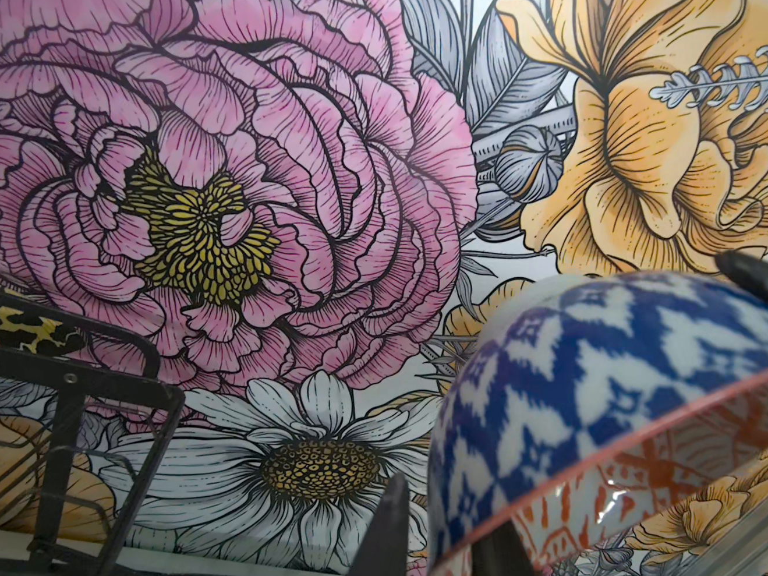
fingertip aim correction toward the patterned bowl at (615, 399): 3.0 cm right, 4.1 cm up
